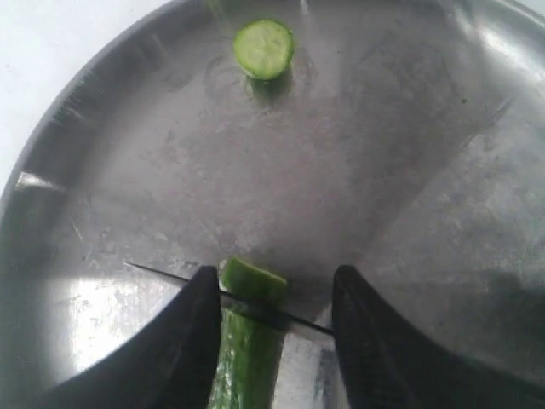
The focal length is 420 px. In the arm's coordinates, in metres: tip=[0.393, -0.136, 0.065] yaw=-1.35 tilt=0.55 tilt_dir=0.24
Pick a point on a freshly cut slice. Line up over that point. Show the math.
Freshly cut slice: at (264, 46)
Spot straight below the gripper: (276, 294)
Error right in the picture ≈ -0.004 m
Error up in the picture ≈ 0.091 m
Picture right, in the arm's axes = (cos(yaw), sin(yaw)) = (cos(-1.35), sin(-1.35)) = (0.219, -0.976)
Picture up, in the arm's axes = (-sin(yaw), cos(yaw)) = (0.976, 0.219)
Move = error right · picture right + error up · picture up = -0.004 · (0.219, -0.976) + 0.091 · (0.976, 0.219) = (0.088, 0.024) m
Goal = tip + move = (0.393, -0.136) + (0.088, 0.024) = (0.481, -0.112) m
Length of the move = √(0.088² + 0.024²) = 0.091 m
Lined up already (within 0.02 m)? 0.091 ≥ 0.02, so no
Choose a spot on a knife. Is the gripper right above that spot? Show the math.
Knife: at (318, 338)
Spot straight below the gripper: (276, 294)
Error right in the picture ≈ 0.016 m
Error up in the picture ≈ -0.017 m
Picture right, in the arm's axes = (cos(yaw), sin(yaw)) = (cos(-1.35), sin(-1.35)) = (0.219, -0.976)
Picture up, in the arm's axes = (-sin(yaw), cos(yaw)) = (0.976, 0.219)
Move = error right · picture right + error up · picture up = 0.016 · (0.219, -0.976) + (-0.017) · (0.976, 0.219) = (-0.013, -0.019) m
Goal = tip + move = (0.393, -0.136) + (-0.013, -0.019) = (0.380, -0.155) m
Length of the move = √((-0.013)² + (-0.019)²) = 0.023 m
Lined up (within 0.02 m)? 0.023 ≥ 0.02, so no
